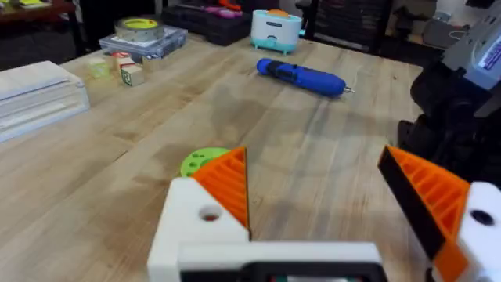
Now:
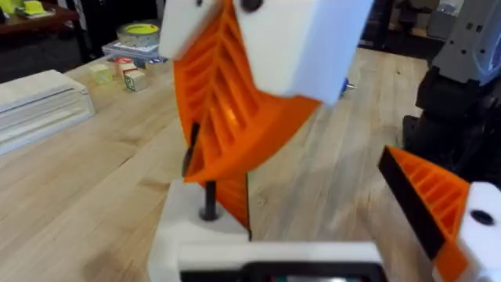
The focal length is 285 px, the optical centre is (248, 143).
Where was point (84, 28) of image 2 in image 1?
[80, 21]
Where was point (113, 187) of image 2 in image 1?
[107, 182]
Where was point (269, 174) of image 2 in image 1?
[265, 174]
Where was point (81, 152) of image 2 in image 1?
[75, 145]
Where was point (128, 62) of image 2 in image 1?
[126, 56]
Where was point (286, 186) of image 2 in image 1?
[281, 186]
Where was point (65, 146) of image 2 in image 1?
[59, 139]
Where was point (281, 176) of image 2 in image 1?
[277, 176]
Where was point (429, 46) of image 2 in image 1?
[424, 53]
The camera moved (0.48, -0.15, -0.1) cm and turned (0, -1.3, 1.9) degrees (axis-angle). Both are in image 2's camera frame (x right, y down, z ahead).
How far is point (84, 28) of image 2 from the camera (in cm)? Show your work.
Match in image 1: (80, 21)
Lens distortion: small
With the camera's turn undone = (80, 21) rotated by (0, 1.3, -1.9) degrees = (85, 28)
Disparity in x = 85 − 84 = 1 px, too small to triangulate
Depth by eye ≈ 241.1 cm
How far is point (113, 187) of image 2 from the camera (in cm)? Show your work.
Match in image 1: (107, 182)
Lens distortion: small
With the camera's turn undone = (107, 182) rotated by (0, 1.3, -1.9) degrees = (116, 186)
Disparity in x = 116 − 113 = 3 px, too small to triangulate
Depth by eye ≈ 37.1 cm
